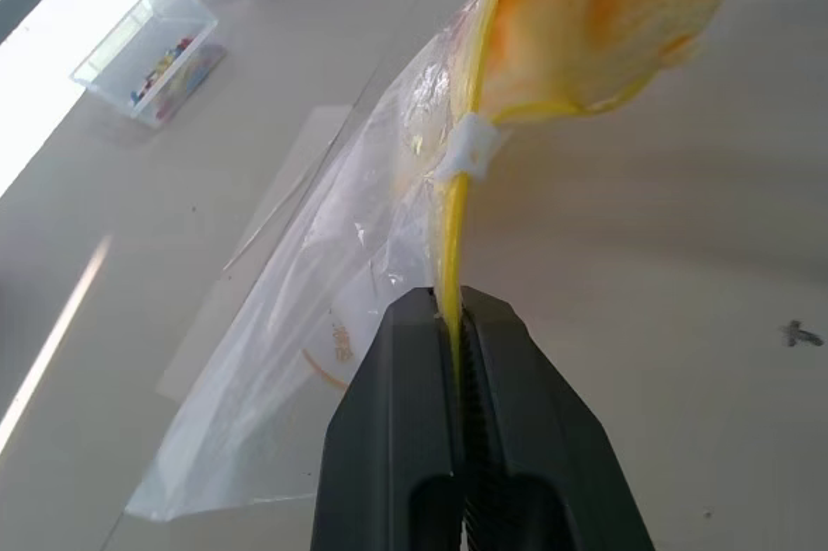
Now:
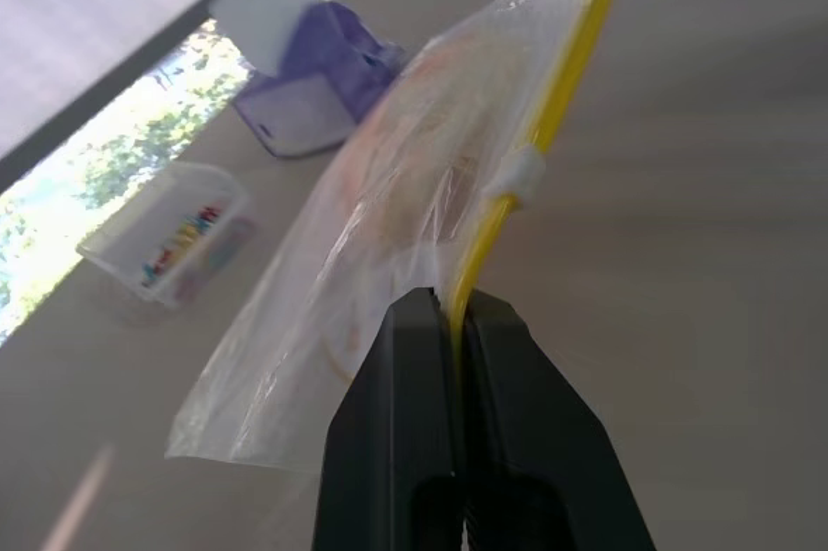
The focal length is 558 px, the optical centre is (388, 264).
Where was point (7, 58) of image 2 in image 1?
out of view
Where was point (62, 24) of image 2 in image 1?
out of view
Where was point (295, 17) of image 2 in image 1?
out of view
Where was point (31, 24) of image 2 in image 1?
out of view
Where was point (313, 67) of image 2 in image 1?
out of view
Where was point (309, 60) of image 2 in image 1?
out of view
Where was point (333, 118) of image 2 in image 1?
out of view
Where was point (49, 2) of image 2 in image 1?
out of view
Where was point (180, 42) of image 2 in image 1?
out of view
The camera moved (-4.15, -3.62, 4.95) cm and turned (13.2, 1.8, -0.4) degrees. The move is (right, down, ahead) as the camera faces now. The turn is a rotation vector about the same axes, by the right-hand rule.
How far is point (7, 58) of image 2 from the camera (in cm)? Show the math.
In image 1: out of view, so can't triangulate
Depth: about 65.2 cm
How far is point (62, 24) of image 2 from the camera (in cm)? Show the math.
In image 1: out of view, so can't triangulate
Depth: about 68.8 cm
